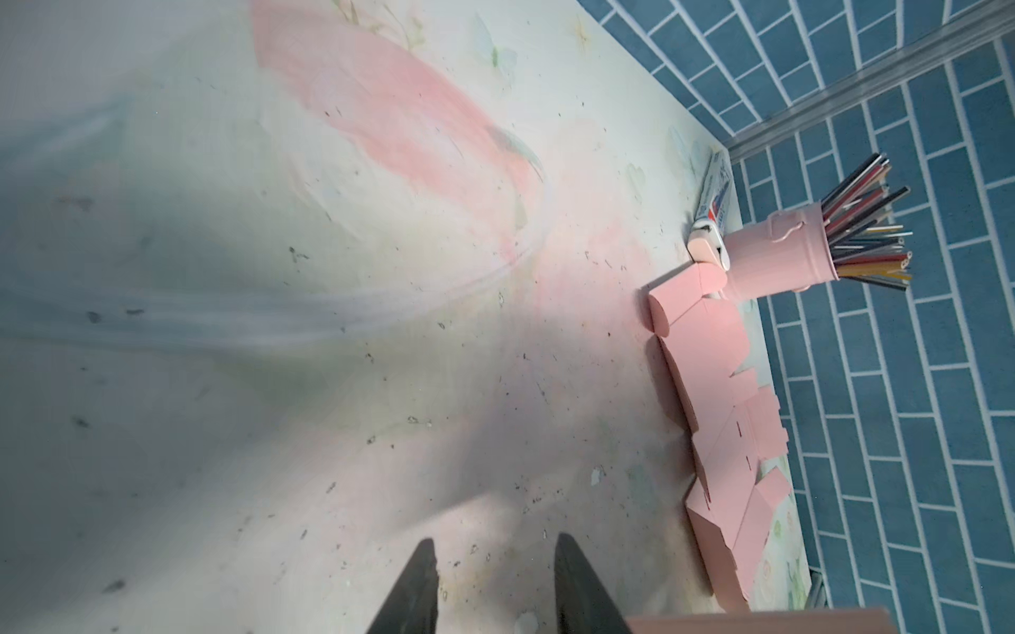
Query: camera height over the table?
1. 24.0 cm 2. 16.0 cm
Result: 2
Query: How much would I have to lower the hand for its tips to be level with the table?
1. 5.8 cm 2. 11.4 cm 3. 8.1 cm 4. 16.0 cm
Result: 3
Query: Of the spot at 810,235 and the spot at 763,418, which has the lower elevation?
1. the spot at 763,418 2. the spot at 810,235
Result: 1
